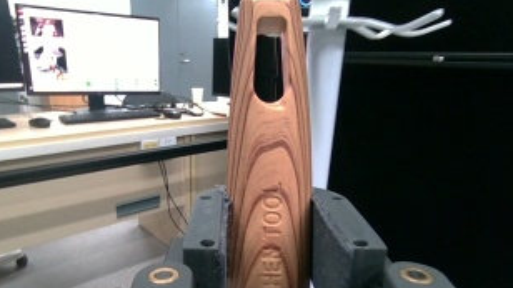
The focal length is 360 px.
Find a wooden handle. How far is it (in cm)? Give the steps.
Pixel: (270, 132)
Endpoints: (232, 198), (308, 198)
Apparent span = 308 - 232 = 76 px
True span ~ 2.1 cm
Distance = focal length * true span / apparent span = 360 * 2.1 / 76 = 9.9 cm
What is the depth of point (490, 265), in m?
1.01
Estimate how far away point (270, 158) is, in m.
0.10
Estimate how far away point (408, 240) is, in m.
1.18
